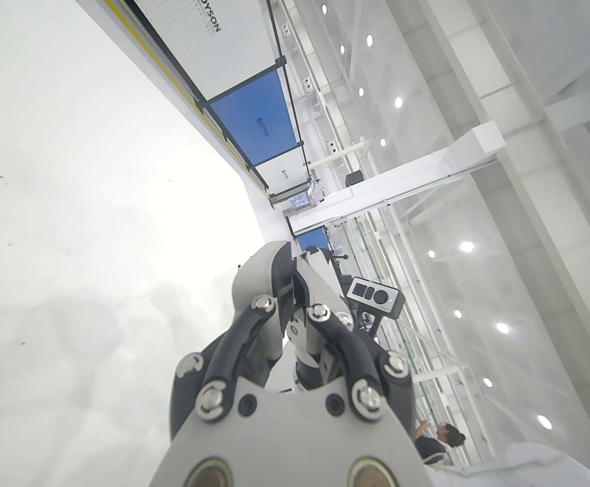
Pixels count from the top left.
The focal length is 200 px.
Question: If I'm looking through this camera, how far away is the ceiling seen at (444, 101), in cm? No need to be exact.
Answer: 322

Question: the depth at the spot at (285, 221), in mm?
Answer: 3802

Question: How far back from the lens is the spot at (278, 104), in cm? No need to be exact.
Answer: 184

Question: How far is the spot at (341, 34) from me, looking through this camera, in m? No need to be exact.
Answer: 4.33

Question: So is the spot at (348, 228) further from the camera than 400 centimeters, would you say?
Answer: yes

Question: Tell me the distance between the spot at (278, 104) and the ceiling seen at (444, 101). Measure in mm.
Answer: 3052

